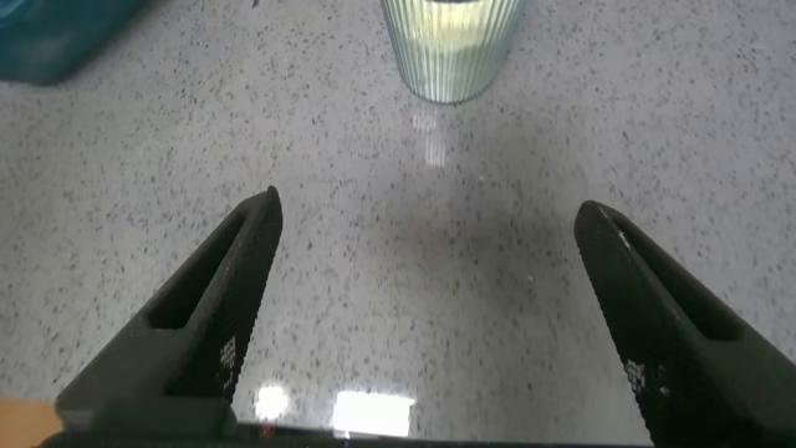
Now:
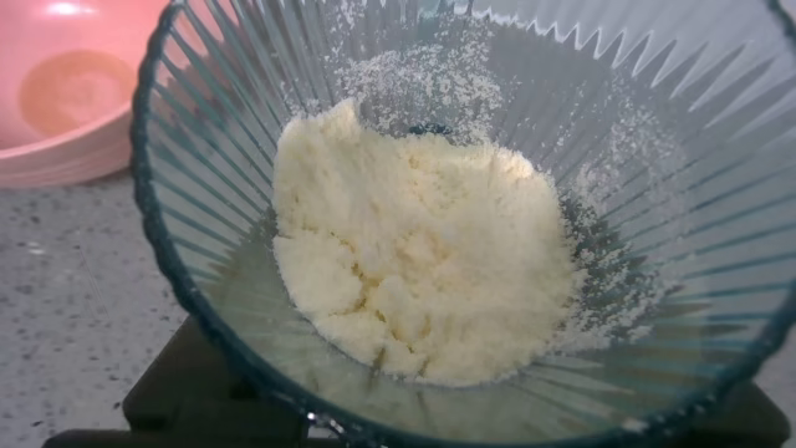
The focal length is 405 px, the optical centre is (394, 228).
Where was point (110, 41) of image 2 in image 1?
out of view
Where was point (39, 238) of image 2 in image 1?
out of view
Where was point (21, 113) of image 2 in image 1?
out of view
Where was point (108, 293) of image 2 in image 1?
out of view
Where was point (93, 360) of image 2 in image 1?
out of view
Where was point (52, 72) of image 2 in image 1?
out of view
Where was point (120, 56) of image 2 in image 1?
out of view
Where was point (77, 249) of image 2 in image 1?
out of view
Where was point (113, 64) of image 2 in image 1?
out of view
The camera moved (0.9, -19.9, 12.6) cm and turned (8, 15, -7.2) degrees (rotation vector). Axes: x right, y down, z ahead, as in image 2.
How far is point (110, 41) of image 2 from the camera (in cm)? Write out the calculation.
Match in image 1: out of view, so can't triangulate
Estimated depth: about 21.7 cm
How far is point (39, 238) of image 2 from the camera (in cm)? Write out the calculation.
Match in image 1: out of view, so can't triangulate
Estimated depth: about 18.3 cm
